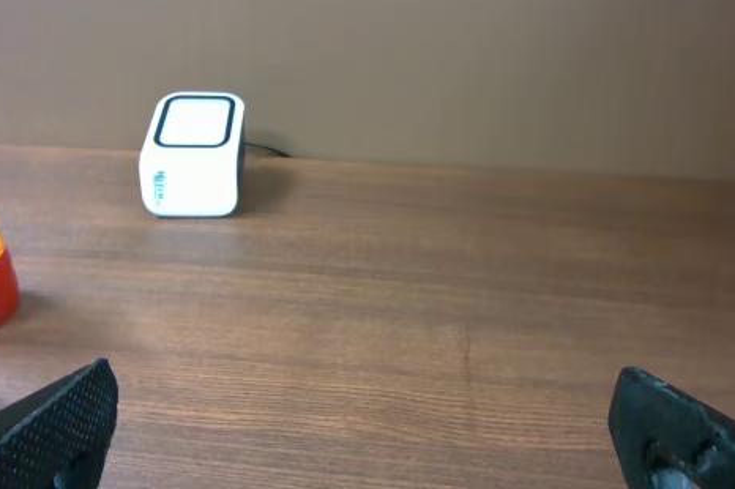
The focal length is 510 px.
Operator: width of the white scanner? I need it in metres.
Robot: 0.093 metres
Operator: Please report the distance between the lens and the white scanner. I need it in metres.
Robot: 0.479 metres
